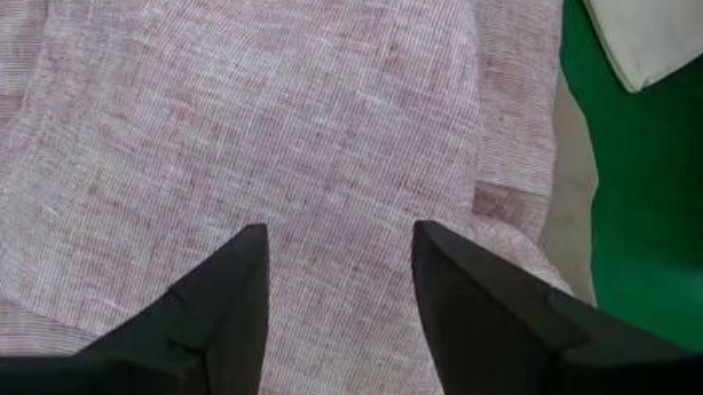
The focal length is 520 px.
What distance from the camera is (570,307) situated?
2.90 inches

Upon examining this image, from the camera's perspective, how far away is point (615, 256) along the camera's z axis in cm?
36.4

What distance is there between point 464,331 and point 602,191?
1.005ft

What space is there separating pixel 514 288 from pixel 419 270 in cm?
3.2

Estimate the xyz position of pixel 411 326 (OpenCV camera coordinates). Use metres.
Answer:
(0.018, 0.041, 0.172)

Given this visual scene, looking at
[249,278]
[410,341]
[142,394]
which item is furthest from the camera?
[410,341]

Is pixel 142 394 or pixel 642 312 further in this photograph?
pixel 642 312

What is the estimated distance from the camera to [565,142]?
293 millimetres

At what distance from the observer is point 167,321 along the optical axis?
0.065m

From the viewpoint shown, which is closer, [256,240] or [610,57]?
[256,240]

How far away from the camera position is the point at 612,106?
0.352m

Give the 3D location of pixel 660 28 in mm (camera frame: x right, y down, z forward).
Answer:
(195, -108, 349)

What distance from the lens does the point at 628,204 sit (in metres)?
0.363

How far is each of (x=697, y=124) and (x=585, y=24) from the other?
0.107m

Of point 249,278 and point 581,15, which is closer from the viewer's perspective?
point 249,278

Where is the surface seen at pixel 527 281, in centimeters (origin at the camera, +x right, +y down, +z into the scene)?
(2.6, 1.2, 8.2)

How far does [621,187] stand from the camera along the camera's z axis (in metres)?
0.360

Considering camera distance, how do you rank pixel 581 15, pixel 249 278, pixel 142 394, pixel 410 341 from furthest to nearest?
pixel 581 15 → pixel 410 341 → pixel 249 278 → pixel 142 394

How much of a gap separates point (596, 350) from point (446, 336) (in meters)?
0.034

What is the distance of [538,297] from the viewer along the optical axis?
76 mm

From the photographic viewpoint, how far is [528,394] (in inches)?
2.73

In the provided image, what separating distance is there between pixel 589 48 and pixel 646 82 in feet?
0.141

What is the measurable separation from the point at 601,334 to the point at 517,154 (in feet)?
0.521
